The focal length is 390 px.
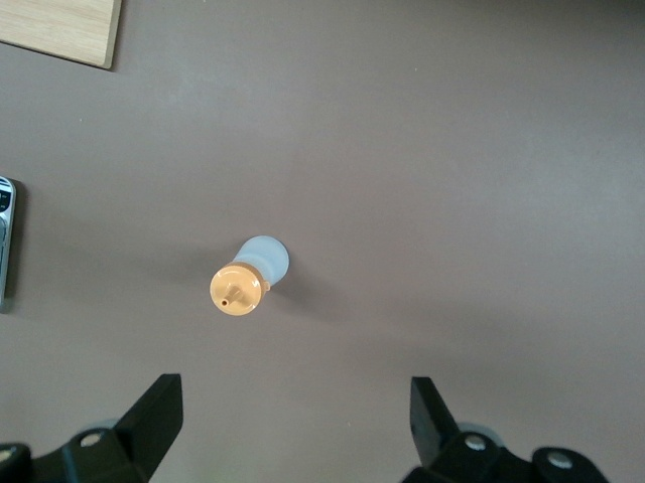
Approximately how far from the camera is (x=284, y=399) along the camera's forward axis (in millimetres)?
585

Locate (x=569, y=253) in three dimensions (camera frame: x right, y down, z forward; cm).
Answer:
(33.4, 1.3, 52.8)

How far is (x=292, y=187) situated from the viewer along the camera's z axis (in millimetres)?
533

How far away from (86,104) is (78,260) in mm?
222

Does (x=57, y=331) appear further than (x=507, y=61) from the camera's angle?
Yes

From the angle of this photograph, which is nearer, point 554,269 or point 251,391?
point 554,269

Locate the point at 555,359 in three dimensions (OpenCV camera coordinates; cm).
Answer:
(33.0, 16.7, 55.2)

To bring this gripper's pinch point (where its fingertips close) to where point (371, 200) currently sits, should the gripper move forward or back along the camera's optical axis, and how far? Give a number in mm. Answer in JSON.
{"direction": "forward", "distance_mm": 367}

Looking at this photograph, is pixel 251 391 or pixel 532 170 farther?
pixel 251 391

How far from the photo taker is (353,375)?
57.2 cm

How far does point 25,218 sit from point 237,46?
0.39m

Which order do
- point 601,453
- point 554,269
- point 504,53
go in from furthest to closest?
point 601,453, point 554,269, point 504,53

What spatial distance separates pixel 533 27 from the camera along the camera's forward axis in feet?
1.60

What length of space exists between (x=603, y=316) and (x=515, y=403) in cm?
17.4

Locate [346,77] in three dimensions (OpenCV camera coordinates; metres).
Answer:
(0.027, -0.216, 0.507)

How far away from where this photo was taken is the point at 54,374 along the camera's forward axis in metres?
0.60

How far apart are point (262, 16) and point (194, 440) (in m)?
0.62

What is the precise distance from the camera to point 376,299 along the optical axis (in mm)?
552

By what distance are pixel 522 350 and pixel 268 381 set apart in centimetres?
37.1

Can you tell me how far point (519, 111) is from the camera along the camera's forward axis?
503 millimetres

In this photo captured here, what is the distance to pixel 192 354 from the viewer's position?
581 mm

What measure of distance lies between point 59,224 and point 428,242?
0.53 metres

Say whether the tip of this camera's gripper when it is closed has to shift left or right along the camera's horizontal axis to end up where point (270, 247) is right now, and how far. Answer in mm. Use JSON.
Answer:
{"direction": "left", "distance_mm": 60}

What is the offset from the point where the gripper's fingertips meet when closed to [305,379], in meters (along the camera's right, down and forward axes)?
(-0.018, 0.143, 0.414)

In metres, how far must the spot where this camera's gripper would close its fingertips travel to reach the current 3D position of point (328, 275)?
0.39

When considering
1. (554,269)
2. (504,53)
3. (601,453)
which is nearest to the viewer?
(504,53)

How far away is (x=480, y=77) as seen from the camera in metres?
0.50
